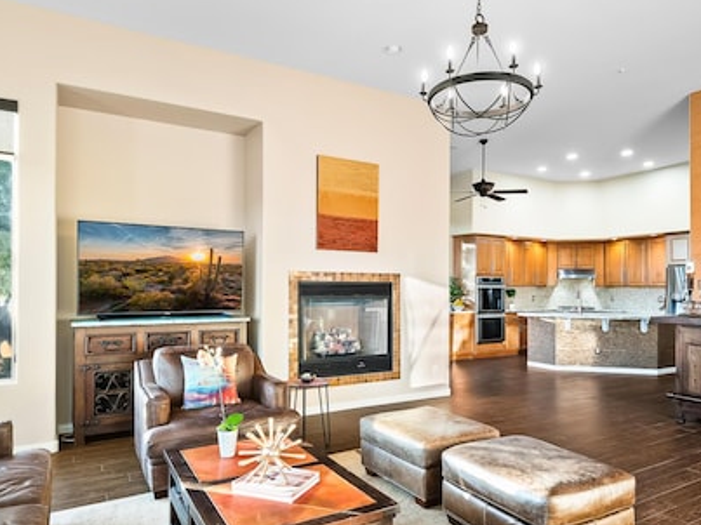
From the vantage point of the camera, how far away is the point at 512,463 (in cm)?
243

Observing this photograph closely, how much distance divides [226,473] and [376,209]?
3890 mm

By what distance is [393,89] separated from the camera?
5779mm

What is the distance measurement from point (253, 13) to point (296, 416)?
3.24 meters

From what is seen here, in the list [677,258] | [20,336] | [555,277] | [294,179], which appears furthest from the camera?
[555,277]

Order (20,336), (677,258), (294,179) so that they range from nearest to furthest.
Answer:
(20,336)
(294,179)
(677,258)

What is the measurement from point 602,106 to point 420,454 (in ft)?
17.0

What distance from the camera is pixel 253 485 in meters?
2.06

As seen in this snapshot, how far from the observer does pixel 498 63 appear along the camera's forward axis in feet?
16.3

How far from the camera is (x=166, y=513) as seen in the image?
2.91 m

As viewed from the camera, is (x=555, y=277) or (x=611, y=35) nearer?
(x=611, y=35)

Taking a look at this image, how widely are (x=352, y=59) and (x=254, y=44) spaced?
3.06 feet

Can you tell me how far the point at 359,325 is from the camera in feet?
18.6

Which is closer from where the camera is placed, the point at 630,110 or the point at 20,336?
the point at 20,336

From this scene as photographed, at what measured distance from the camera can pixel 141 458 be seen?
3.42 m

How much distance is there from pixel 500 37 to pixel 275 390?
356 cm

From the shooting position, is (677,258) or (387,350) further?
(677,258)

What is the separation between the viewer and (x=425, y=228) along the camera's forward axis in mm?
6042

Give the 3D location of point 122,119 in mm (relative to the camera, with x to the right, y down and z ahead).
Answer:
(-2210, -1389, 5168)

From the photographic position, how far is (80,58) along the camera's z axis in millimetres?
4496

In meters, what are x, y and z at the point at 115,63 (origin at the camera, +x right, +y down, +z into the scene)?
(-2.03, -1.72, 4.63)

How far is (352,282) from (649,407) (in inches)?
139

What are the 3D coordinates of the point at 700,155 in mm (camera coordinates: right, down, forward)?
(3871, -1176, 5450)
